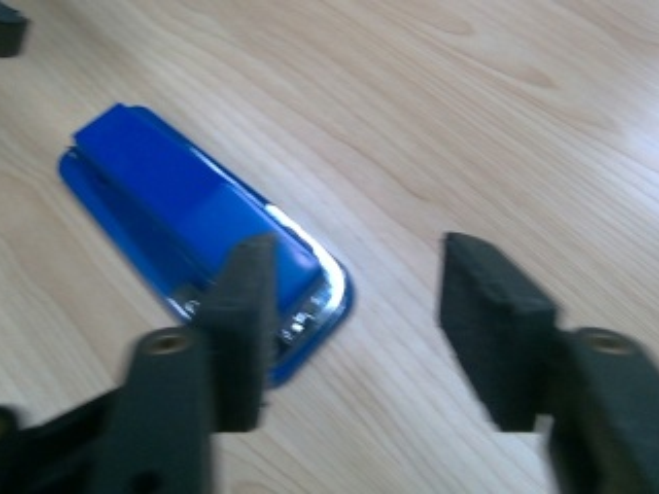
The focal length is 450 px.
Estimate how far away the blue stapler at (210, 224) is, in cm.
17.0
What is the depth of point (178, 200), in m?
0.172
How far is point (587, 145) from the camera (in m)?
0.205
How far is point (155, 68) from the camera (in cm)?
22.1
